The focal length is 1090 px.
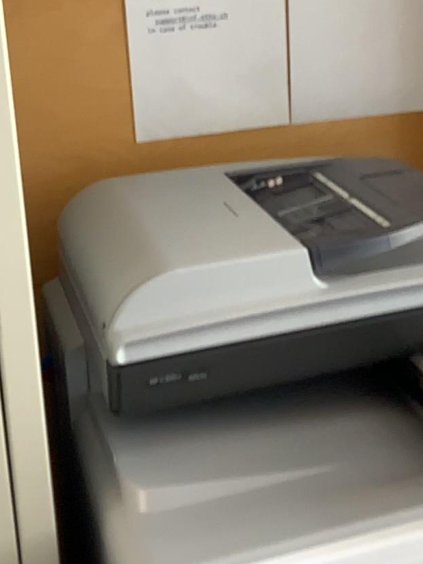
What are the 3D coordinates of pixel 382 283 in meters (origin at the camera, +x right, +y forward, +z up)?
(0.16, 1.05, 0.00)

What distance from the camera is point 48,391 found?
116 cm

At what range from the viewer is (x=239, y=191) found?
120 cm

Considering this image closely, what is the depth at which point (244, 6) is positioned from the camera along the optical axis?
1.38m

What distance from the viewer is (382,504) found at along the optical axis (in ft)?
3.13

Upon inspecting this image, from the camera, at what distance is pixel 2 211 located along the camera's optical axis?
0.87m

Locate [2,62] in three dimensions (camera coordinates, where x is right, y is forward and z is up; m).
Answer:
(-0.16, 0.85, 0.17)

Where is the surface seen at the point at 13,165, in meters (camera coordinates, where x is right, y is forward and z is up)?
(-0.16, 0.87, 0.09)

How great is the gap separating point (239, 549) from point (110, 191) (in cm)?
44

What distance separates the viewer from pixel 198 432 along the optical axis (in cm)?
109

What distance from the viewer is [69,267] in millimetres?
1143

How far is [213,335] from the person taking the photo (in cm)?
101

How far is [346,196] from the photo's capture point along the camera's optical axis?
1164mm
